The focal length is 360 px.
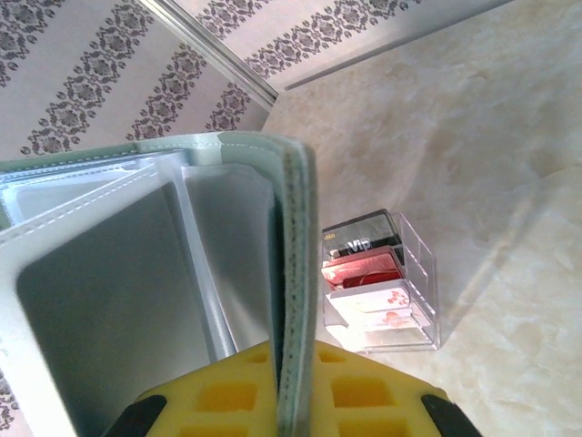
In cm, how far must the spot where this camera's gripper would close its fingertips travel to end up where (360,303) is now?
27.3

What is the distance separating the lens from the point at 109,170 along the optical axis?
11.7cm

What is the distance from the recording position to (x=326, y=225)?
0.517 m

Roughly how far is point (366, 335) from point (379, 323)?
2.9cm

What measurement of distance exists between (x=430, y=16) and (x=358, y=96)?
156mm

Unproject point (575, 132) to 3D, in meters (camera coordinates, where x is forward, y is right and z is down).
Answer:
(0.322, 0.259, -0.082)

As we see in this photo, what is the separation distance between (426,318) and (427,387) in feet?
0.947

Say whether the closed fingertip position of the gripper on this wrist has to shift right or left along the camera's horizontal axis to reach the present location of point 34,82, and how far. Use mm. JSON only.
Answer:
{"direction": "left", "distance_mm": 460}

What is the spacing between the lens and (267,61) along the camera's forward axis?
0.807 metres

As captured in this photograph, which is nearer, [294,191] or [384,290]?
[294,191]

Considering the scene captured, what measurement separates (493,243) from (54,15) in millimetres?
799

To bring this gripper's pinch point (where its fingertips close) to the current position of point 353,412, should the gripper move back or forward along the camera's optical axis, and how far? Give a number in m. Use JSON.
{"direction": "back", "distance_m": 0.035}

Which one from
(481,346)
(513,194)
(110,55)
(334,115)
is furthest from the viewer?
(110,55)

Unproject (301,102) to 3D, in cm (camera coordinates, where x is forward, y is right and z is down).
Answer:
(76.1, 2.2, -25.5)

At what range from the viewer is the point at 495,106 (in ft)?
1.304

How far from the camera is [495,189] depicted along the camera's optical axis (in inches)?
13.95

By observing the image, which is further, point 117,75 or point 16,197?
point 117,75

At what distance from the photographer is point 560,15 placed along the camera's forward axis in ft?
1.280

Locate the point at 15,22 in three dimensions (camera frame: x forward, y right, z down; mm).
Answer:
(613, -475, -345)

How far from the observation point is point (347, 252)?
38.5 centimetres

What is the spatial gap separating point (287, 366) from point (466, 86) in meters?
0.479

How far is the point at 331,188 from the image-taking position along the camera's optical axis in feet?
1.799

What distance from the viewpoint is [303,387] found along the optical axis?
60 mm

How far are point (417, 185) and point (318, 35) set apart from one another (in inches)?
16.15

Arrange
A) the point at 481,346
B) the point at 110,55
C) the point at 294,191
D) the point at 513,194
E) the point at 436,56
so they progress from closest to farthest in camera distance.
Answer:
the point at 294,191 → the point at 481,346 → the point at 513,194 → the point at 436,56 → the point at 110,55

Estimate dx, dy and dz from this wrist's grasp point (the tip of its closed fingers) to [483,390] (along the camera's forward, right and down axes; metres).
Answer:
(0.191, 0.154, 0.099)
